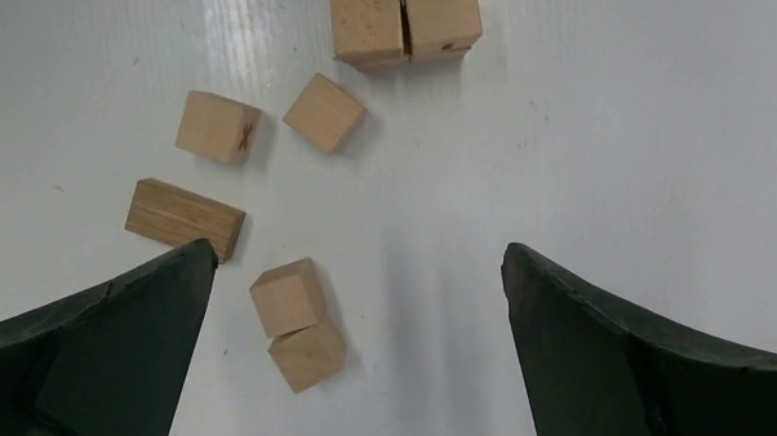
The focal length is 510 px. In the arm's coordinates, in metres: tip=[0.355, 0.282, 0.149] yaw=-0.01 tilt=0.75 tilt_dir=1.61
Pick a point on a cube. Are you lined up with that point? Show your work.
Cube: pixel (288, 294)
Where the gripper would land if it went straight down: (377, 191)
Error right in the image: about -0.045 m
Error up in the image: about -0.051 m
Image right, in the arm's axes = (cos(yaw), sin(yaw)) = (cos(-0.01), sin(-0.01)) = (1.000, -0.010)
Image up, in the arm's axes = (-sin(yaw), cos(yaw)) = (0.010, 1.000)
Move = error right * image right + error up * image up = -0.045 * (1.000, -0.010) + (-0.051) * (0.010, 1.000) = (-0.046, -0.051) m
New position = tip + move = (0.355, 0.282) + (-0.046, -0.051) = (0.309, 0.231) m
Distance to move = sqrt((-0.046)^2 + (-0.051)^2) = 0.069 m
Lined up (within 0.02 m)? 0.069 >= 0.02, so no
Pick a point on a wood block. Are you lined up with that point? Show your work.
Wood block: pixel (167, 214)
Where the gripper would land if it went straight down: (377, 191)
Error right in the image: about -0.116 m
Error up in the image: about -0.012 m
Image right, in the arm's axes = (cos(yaw), sin(yaw)) = (cos(-0.01), sin(-0.01)) = (1.000, -0.010)
Image up, in the arm's axes = (-sin(yaw), cos(yaw)) = (0.010, 1.000)
Move = error right * image right + error up * image up = -0.116 * (1.000, -0.010) + (-0.012) * (0.010, 1.000) = (-0.116, -0.011) m
New position = tip + move = (0.355, 0.282) + (-0.116, -0.011) = (0.239, 0.271) m
Distance to move = sqrt((-0.116)^2 + (-0.011)^2) = 0.117 m
Lined up (within 0.02 m)? 0.117 >= 0.02, so no
